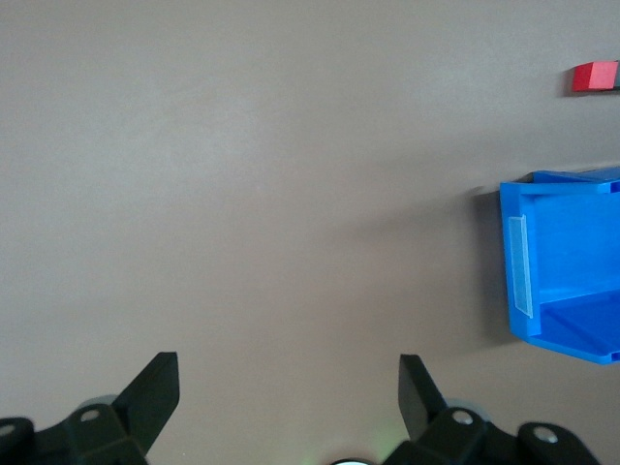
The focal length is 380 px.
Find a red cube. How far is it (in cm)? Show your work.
Pixel: (597, 75)
Edges: (594, 62), (596, 90)
Size in pixels = √((596 − 594)² + (90 − 62)²) = 28 px
Physical size ≈ 3.8 cm
Distance from the camera = focal length × physical size ÷ size in pixels = 380 × 3.8 ÷ 28 = 51.6 cm
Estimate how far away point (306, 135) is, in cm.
55.3
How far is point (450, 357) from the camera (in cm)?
63.3
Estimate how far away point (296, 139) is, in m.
0.554
